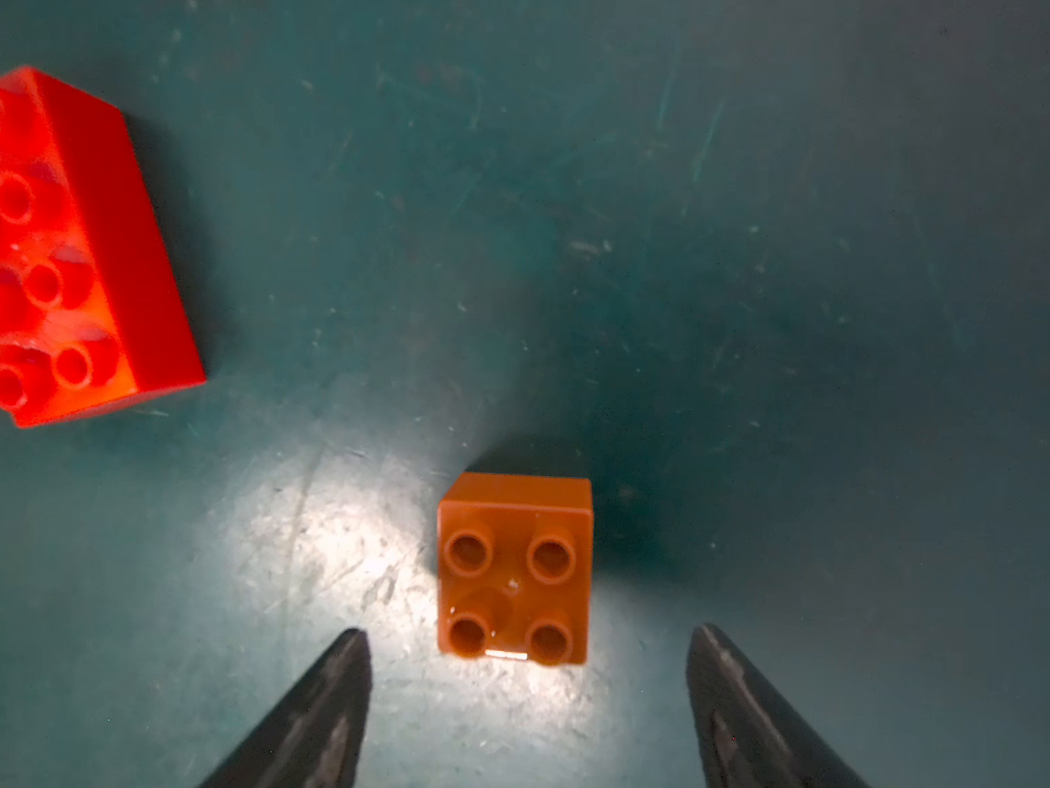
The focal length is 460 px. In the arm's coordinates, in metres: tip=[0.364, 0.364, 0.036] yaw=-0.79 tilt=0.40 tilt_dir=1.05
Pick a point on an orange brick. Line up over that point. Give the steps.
Orange brick: pixel (515, 567)
Going straight down, the gripper lands at: (513, 662)
Error right in the picture ≈ 0.000 m
Error up in the picture ≈ 0.020 m
Picture right, in the arm's axes = (cos(yaw), sin(yaw)) = (cos(-0.79), sin(-0.79)) = (0.704, -0.710)
Picture up, in the arm's axes = (-sin(yaw), cos(yaw)) = (0.710, 0.704)
Move = error right · picture right + error up · picture up = 0.000 · (0.704, -0.710) + 0.020 · (0.710, 0.704) = (0.014, 0.014) m
New position = tip + move = (0.364, 0.364) + (0.014, 0.014) = (0.378, 0.378) m
Length of the move = √(0.014² + 0.014²) = 0.01980 m
Lined up to begin with (within 0.02 m)? 0.01980 < 0.02, so yes
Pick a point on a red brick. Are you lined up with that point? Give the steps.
Red brick: pixel (45, 243)
Going straight down, the gripper lands at: (513, 662)
Error right in the picture ≈ -0.104 m
Error up in the picture ≈ 0.082 m
Picture right, in the arm's axes = (cos(yaw), sin(yaw)) = (cos(-0.79), sin(-0.79)) = (0.704, -0.710)
Picture up, in the arm's axes = (-sin(yaw), cos(yaw)) = (0.710, 0.704)
Move = error right · picture right + error up · picture up = -0.104 · (0.704, -0.710) + 0.082 · (0.710, 0.704) = (-0.015, 0.132) m
New position = tip + move = (0.364, 0.364) + (-0.015, 0.132) = (0.349, 0.496) m
Length of the move = √((-0.015)² + 0.132²) = 0.133 m
Lined up (within 0.02 m)? 0.133 ≥ 0.02, so no
